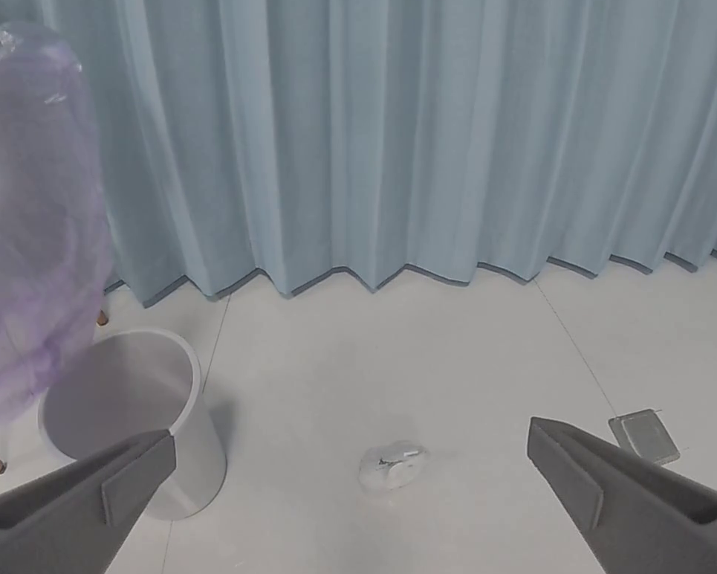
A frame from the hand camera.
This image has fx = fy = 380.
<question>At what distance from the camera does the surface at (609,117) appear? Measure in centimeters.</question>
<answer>Around 66.7 cm.</answer>
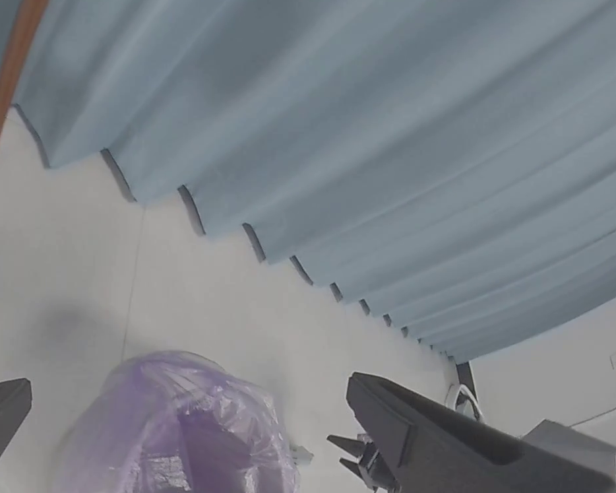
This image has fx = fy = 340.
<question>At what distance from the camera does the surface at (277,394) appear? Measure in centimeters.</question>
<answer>Around 76.7 cm.</answer>
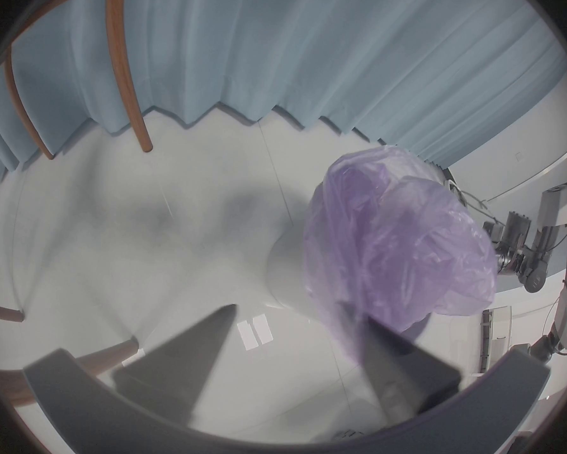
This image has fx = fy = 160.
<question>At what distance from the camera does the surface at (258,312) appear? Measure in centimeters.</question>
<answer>Around 30.5 cm.</answer>
